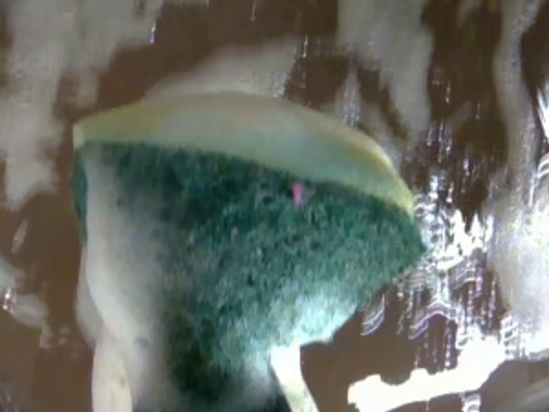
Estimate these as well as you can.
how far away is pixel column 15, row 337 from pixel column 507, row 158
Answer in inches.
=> 6.3 inches.
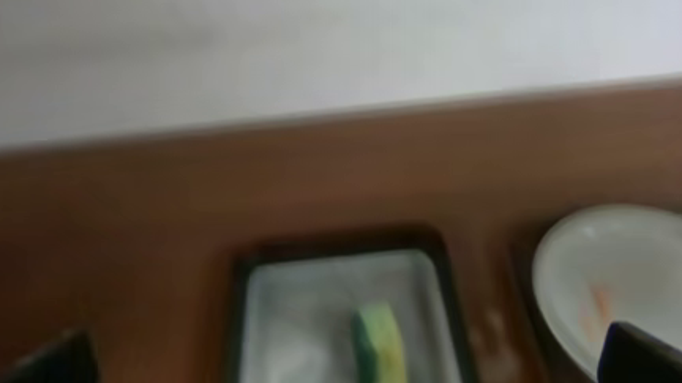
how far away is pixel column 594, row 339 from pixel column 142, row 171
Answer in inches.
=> 19.7 inches.
